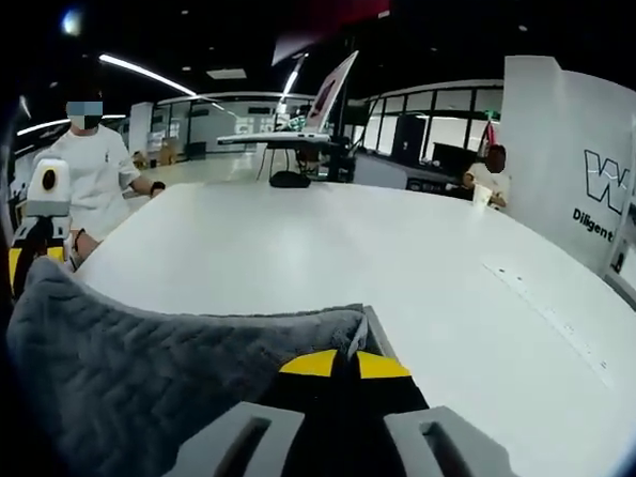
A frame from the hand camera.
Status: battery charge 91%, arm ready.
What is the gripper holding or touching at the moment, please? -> A grey quilted cloth
how far behind the spot at (269, 437), depth-wise, is the white table at (413, 260) in m? A rough figure will do. -> 0.2 m
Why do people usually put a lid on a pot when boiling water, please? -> A lid keeps the heat in, so the water boils sooner.
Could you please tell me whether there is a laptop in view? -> Yes, there is an open laptop on a stand at the far side of the table.
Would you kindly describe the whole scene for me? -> A gripper with yellow tips is at a grey quilted cloth on a big white table in an office-like room with a dark ceiling. A person in white clothes is on the left beside another robotic gripper, and someone else is sitting on the right. Bright strip lights, glass partitions and a white wall with dark lettering can be seen in the background.
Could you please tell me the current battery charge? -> 91%
Depth-wise, how much farther is the spot at (444, 141) than the spot at (260, 182) in m? A rough figure will do. -> 2.9 m
